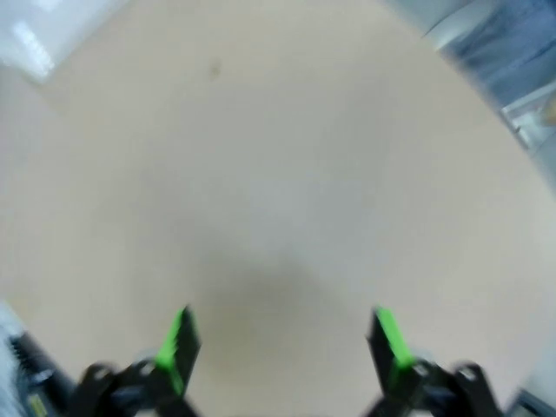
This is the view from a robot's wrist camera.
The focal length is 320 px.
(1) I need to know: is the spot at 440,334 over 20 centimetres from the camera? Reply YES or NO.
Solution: YES
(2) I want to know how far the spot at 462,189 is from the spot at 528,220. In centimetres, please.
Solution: My estimate is 13.6 centimetres.
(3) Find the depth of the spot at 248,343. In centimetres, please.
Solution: I'd estimate 28.3 centimetres.
